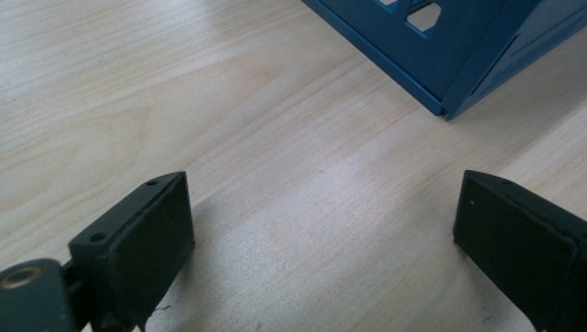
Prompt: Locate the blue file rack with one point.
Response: (443, 47)

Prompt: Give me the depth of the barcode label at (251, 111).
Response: I can't see the barcode label here.

